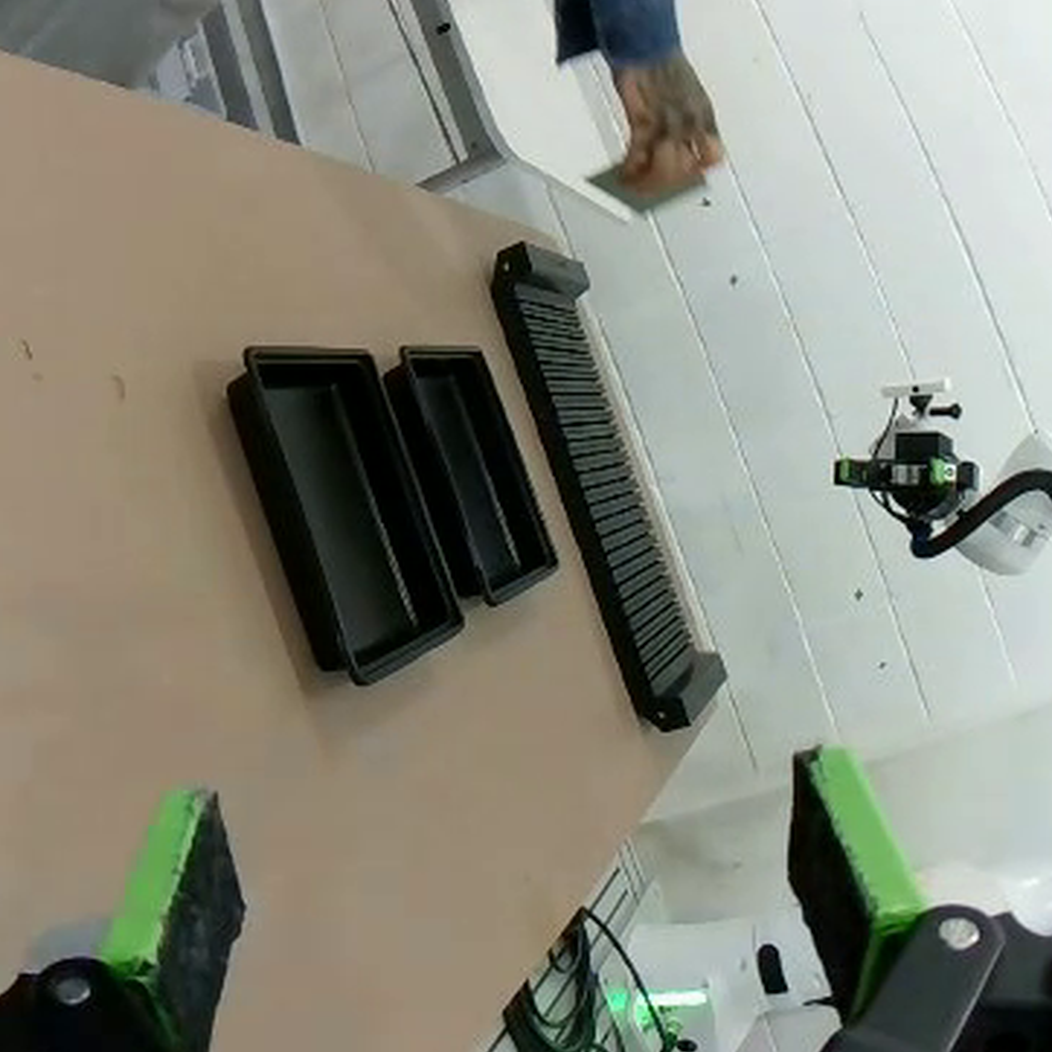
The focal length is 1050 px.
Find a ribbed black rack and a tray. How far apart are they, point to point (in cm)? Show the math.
Ribbed black rack: pixel (669, 678), depth: about 99.0 cm
Tray: pixel (326, 454), depth: about 63.0 cm
Difference in the image plane: about 32.9 cm
Depth difference = 99.0 - 63.0 = 36.0 cm
Total distance = sqrt(difference in the image plane^2 + depth difference^2) = sqrt(32.9^2 + 36.0^2) = 48.8 cm
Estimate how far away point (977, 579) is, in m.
1.963
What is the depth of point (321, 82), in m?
2.509
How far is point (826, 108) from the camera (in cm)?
204.1
